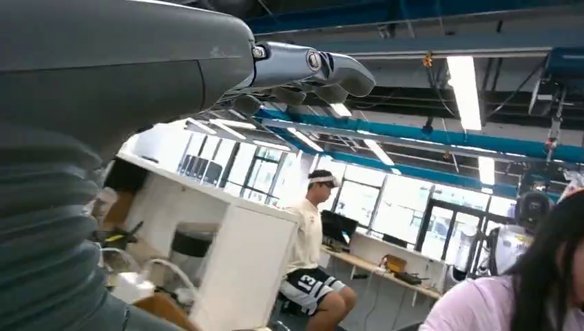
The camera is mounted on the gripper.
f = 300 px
I'd like the distance from the camera to pixel (524, 227). Give it in centimetres. Reply in plain English.
In camera coordinates, pixel (524, 227) has a depth of 167 centimeters.

